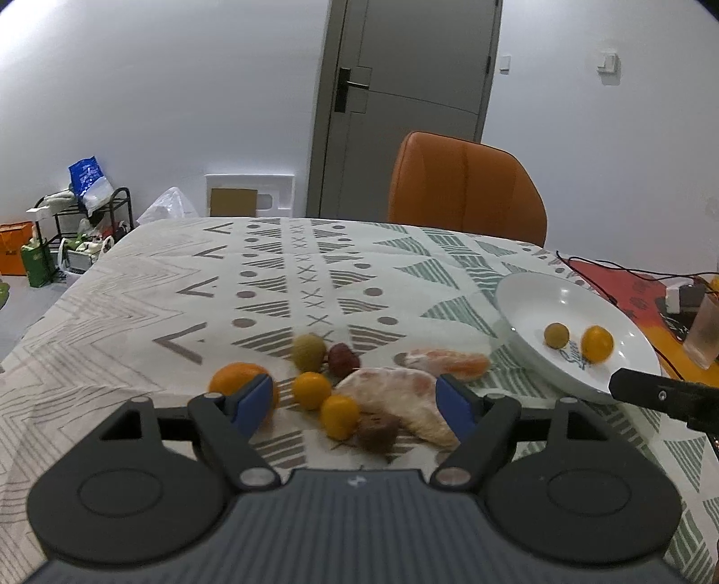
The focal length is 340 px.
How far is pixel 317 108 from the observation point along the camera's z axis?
141.4cm

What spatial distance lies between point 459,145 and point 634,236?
0.612 metres

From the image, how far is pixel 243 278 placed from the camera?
32.8cm

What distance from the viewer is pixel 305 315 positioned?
0.929ft

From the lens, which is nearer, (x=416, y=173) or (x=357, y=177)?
(x=416, y=173)

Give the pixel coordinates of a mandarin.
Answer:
(238, 382)

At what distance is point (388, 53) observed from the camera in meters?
1.297

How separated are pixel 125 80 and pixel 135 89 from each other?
0.091 m

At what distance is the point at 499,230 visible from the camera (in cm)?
82.5

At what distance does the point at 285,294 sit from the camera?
315mm

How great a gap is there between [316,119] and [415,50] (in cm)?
62.4

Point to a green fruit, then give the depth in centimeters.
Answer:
(308, 351), 23.1 centimeters

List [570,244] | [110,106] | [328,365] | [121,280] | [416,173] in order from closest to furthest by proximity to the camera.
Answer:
[328,365], [121,280], [416,173], [570,244], [110,106]

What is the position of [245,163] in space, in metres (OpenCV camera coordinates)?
(-0.553, -0.677, 1.505)

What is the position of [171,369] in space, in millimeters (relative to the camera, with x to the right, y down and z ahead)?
(-133, 50, 211)

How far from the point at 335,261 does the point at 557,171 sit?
1.157 meters

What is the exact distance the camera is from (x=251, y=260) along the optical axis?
0.366 m

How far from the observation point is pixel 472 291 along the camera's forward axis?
0.368m

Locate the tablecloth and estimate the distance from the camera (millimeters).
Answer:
(135, 288), 289 millimeters

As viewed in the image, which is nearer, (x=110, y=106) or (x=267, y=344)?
(x=267, y=344)
